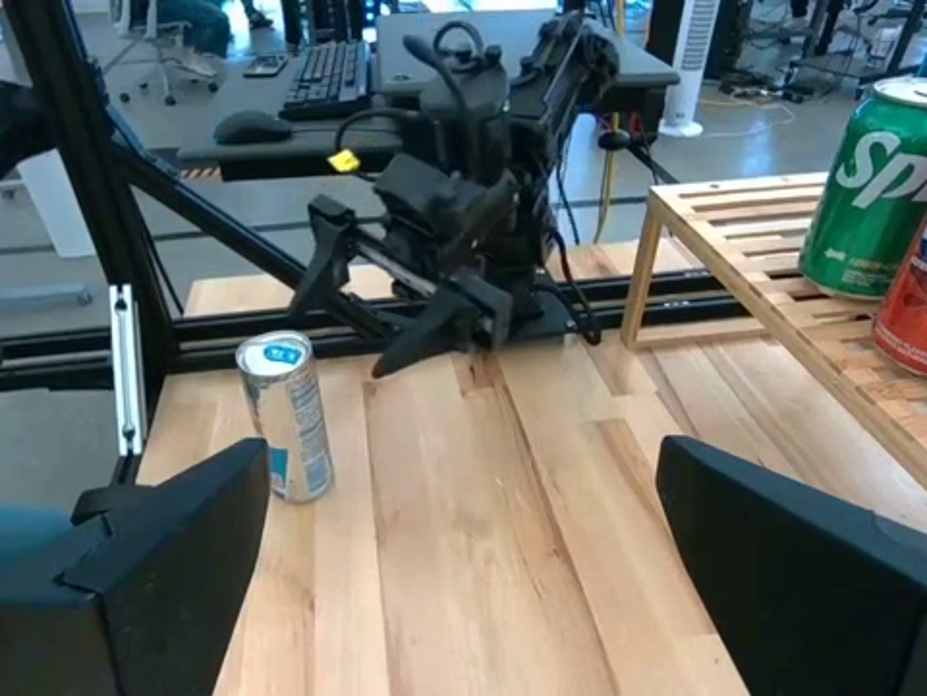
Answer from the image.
the front-row green can @ (922, 118) L/R: right
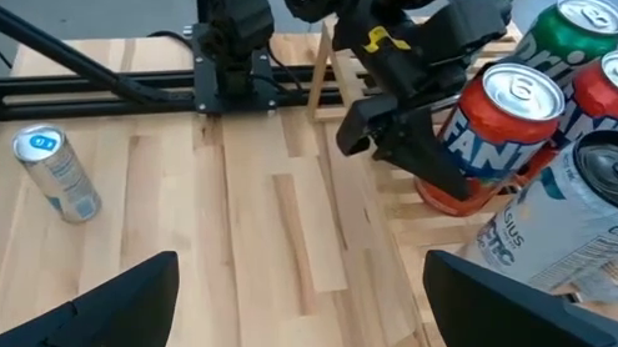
the green sprite can @ (577, 29) L/R: right
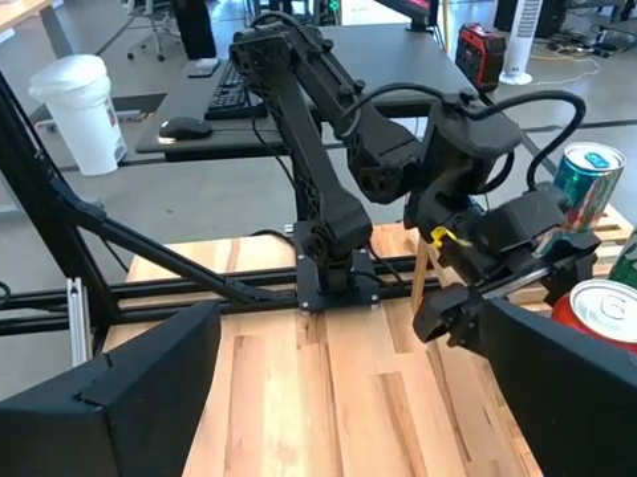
the lid @ (615, 310) L/R: right
